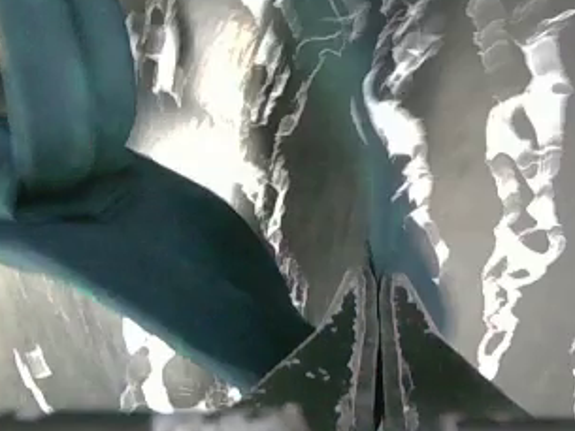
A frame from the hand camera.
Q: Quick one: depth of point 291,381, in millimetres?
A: 92 mm, roughly.
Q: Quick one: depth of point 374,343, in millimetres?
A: 105 mm, roughly.
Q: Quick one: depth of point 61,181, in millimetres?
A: 273 mm, roughly.
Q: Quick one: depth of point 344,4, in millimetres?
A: 277 mm, roughly.
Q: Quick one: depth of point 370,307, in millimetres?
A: 121 mm, roughly.
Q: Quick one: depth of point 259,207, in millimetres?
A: 296 mm, roughly.
